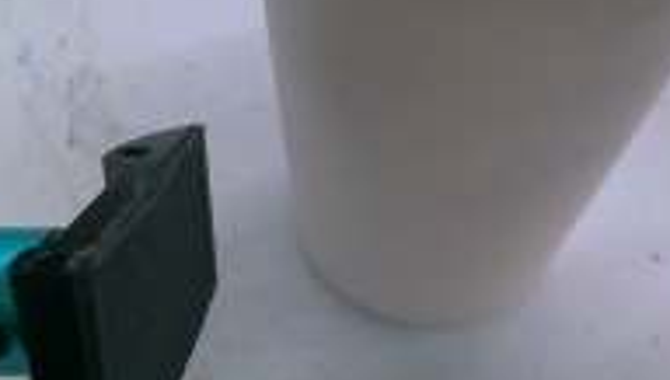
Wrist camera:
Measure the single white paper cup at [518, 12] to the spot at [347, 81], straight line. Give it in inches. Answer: 1.0
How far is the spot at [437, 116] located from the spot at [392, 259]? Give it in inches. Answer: 1.5
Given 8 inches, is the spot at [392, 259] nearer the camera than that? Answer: yes
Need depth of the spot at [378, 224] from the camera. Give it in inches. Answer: 4.7
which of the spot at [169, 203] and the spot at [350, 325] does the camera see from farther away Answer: spot at [350, 325]
